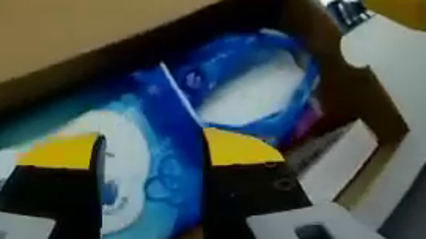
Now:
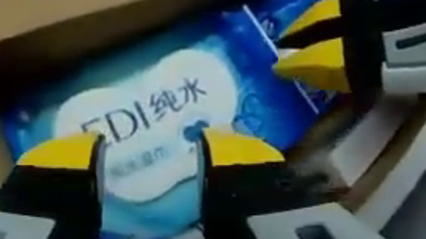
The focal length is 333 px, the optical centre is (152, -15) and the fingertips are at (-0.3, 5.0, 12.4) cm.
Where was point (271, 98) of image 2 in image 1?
[188, 159]
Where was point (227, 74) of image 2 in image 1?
[141, 135]
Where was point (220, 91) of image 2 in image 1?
[133, 154]
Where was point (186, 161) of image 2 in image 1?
[113, 215]
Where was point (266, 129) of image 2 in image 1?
[183, 189]
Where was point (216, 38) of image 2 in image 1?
[130, 97]
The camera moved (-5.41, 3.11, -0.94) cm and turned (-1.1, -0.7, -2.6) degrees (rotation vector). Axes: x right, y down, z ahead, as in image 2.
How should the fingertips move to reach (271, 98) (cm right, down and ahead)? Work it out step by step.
Match in image 1: (188, 159)
Lens distortion: too large to triangulate
Depth by eye ≈ 19.4 cm
Right of the camera ≈ 7.6 cm
Down from the camera ≈ 7.2 cm
Offset = (right, down, depth) - fingertips = (7.6, 7.2, 19.4) - (-0.3, 5.0, 12.4) = (7.9, 2.2, 7.0) cm
If I closed now, would that point be between the fingertips? no
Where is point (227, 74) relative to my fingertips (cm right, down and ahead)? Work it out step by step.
Match in image 1: (141, 135)
Lens distortion: noticeable, but triangulation still works here
Corrected for the turn = (141, 135) rotated by (1.1, 0.7, 2.6) degrees = (139, 127)
Disparity in x = 139 - 227 = -88 px
Pixels from centre = 139 - 152 = -13 px
Depth = (focal length * move right - pixels from centre * move ahead) / disparity = (333 * (-5.41) - (-13) * (-0.94)) / (-88) = (-1801.53 - 12.22) / (-88) = -1813.75 / (-88) = 20.6 cm
Right of the camera ≈ 4.8 cm
Down from the camera ≈ 5.8 cm
Offset = (right, down, depth) - fingertips = (4.8, 5.8, 20.6) - (-0.3, 5.0, 12.4) = (5.1, 0.8, 8.2) cm
If I closed now, would that point be between the fingertips? no
